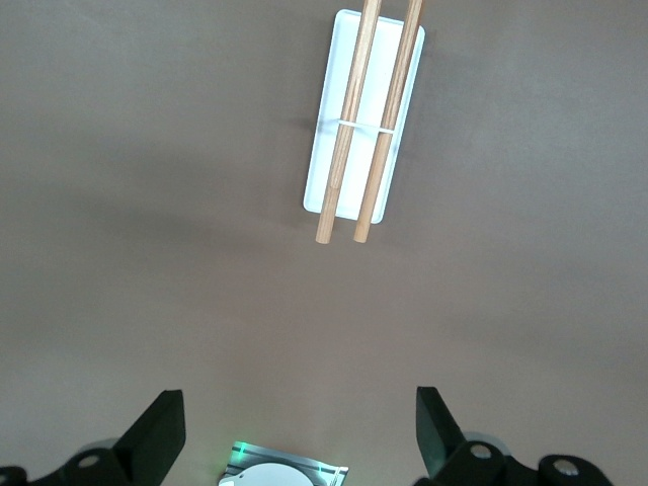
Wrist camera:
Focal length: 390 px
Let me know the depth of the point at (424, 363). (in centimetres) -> about 58.8 cm
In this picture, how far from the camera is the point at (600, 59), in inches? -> about 18.2 in
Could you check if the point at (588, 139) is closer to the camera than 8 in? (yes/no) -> no
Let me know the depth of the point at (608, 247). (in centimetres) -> about 52.9 cm
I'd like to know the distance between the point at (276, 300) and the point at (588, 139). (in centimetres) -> about 45.9 cm
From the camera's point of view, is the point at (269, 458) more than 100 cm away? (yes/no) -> no
